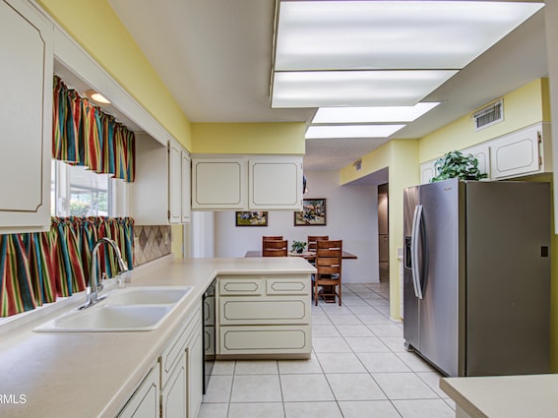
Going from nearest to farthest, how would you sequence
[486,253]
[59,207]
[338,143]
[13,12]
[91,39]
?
1. [13,12]
2. [91,39]
3. [59,207]
4. [486,253]
5. [338,143]

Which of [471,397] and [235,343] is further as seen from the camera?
[235,343]

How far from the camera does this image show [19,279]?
120 centimetres

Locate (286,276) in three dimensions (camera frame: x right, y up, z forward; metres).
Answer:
(0.07, -0.65, 3.04)

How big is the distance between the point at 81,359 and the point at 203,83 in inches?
83.2

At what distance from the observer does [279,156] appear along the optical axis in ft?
11.9

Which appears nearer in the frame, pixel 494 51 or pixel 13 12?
pixel 13 12

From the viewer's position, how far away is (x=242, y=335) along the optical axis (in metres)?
3.01

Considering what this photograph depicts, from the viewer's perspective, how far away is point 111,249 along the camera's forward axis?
1935 mm

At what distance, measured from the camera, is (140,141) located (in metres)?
2.48

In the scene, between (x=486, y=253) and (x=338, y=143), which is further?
(x=338, y=143)

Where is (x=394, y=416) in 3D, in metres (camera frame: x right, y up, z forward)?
(0.80, -1.45, 2.24)

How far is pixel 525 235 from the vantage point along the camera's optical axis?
8.65 ft

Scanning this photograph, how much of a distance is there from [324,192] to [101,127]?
5545 mm

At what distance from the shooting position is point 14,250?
3.85ft

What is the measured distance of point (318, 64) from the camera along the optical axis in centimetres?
187

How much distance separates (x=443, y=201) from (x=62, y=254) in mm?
2806

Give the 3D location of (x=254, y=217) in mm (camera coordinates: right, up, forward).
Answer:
(-531, -188, 6774)

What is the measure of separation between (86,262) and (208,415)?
1368 mm

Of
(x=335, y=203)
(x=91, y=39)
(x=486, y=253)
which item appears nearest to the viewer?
(x=91, y=39)

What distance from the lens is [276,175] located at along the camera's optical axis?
3.64 metres

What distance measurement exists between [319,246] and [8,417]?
4619mm

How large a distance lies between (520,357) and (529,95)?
6.93 feet
